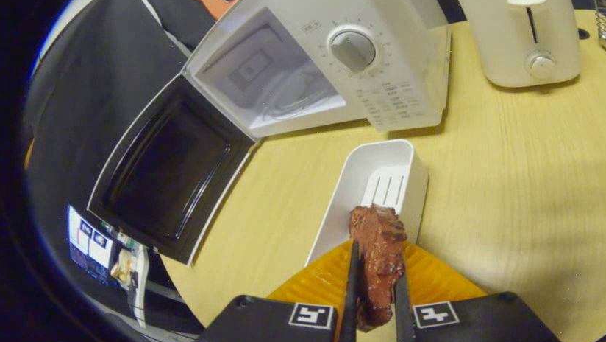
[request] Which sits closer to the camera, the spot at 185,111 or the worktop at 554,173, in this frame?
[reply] The worktop at 554,173.
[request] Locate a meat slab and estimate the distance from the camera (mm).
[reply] 376,262, 104 millimetres
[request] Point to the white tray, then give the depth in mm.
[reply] 378,188, 231 millimetres
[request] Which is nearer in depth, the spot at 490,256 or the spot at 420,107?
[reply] The spot at 490,256.
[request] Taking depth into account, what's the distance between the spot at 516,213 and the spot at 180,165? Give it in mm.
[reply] 498 millimetres.
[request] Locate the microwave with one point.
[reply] 334,48
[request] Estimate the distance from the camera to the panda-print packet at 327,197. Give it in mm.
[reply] Not in view.
